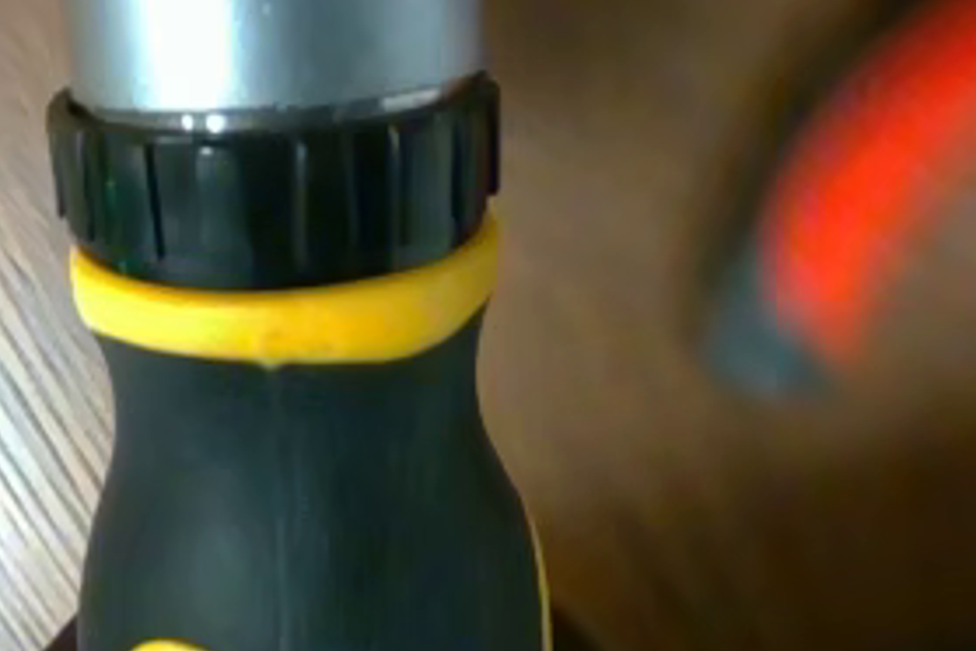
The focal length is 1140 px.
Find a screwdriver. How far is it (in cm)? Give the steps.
Position in the image: (316, 631)
Endpoints: (72, 272), (495, 249)
Span in pixels = sqrt((495 - 72)^2 + (272 - 249)^2) = 424 px
Real span ≈ 2.5 cm
Distance = focal length * real span / span in pixels = 1140 * 2.5 / 424 = 6.7 cm
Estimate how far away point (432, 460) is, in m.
0.07
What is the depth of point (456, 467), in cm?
6.8
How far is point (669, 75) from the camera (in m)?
0.11
